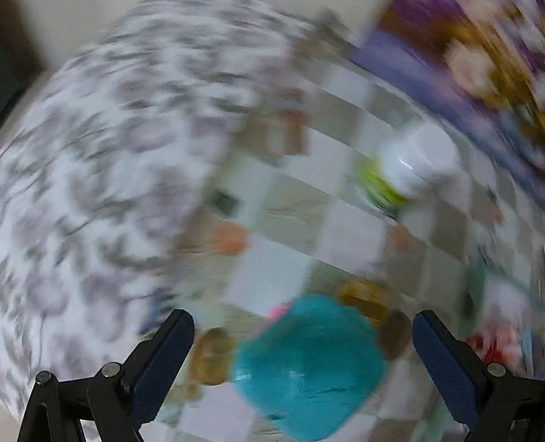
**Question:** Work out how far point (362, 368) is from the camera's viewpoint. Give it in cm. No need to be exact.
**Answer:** About 14 centimeters.

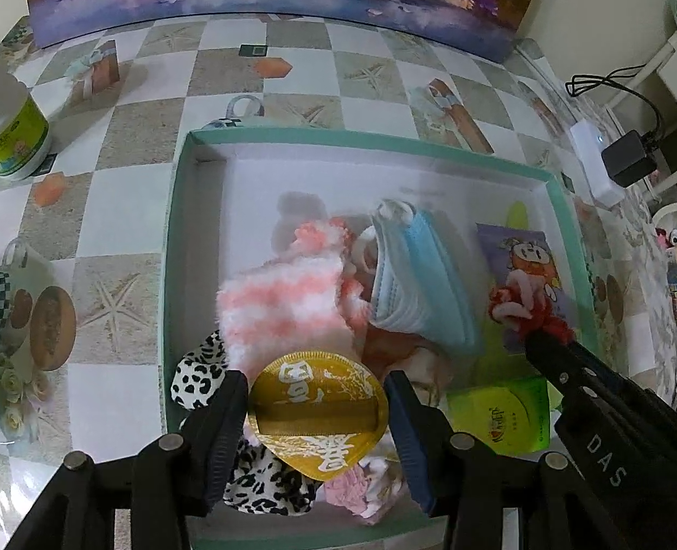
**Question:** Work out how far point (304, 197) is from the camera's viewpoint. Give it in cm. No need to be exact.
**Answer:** About 20 centimeters.

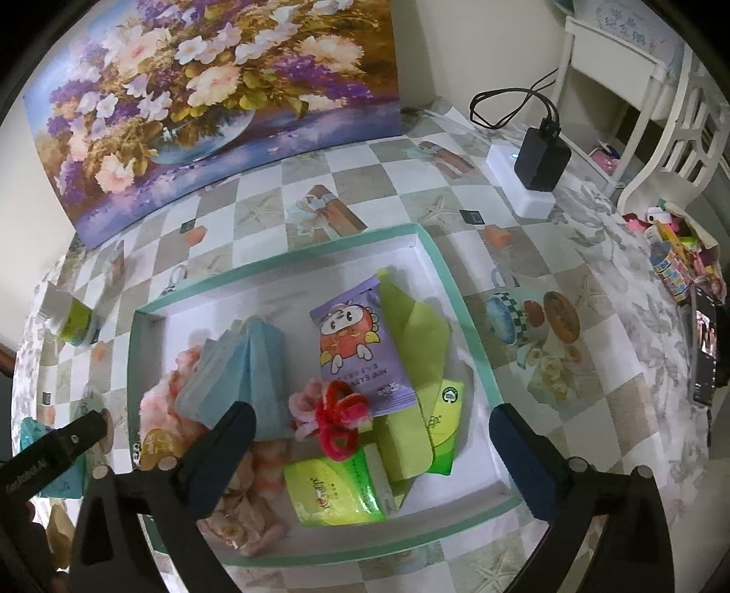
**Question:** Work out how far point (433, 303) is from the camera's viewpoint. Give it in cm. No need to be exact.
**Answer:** About 22 centimeters.

